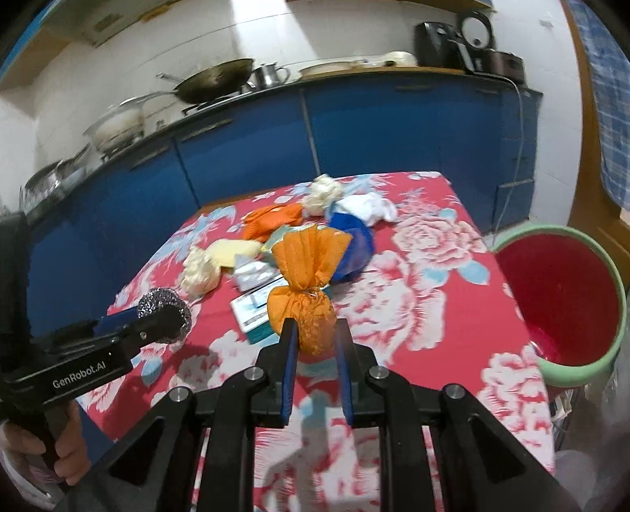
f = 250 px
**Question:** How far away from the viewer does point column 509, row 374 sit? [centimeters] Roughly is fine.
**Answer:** Roughly 13 centimeters.

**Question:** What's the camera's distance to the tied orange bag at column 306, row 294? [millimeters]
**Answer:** About 132 millimeters from the camera.

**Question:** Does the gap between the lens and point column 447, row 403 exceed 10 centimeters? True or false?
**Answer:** false

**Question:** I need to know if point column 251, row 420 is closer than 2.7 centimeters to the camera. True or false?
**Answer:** false

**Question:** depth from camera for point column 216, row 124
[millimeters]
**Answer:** Somewhere near 574 millimeters.

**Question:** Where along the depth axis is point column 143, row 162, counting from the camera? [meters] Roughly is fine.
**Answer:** Around 0.57 meters.

